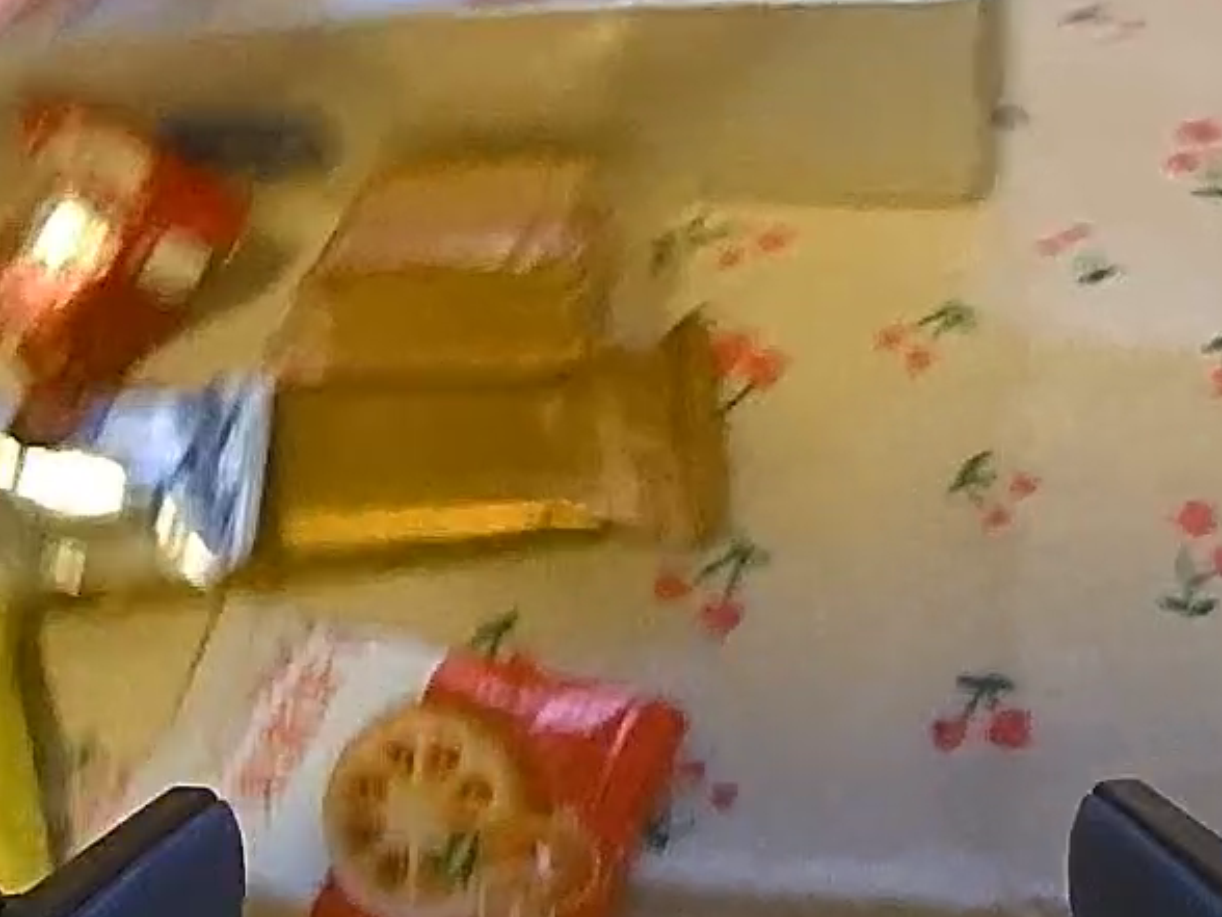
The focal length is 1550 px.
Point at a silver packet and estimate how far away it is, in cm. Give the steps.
Location: (140, 495)
Edges: (81, 418), (98, 596)
Span in the image = sqrt((98 - 81)^2 + (596 - 418)^2) = 179 px
Physical span: about 2.6 cm
Distance from the camera = focal length * physical span / span in the image = 1550 * 2.6 / 179 = 22.5 cm
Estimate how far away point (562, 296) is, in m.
0.224
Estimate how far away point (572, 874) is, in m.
0.185
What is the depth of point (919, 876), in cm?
19.1
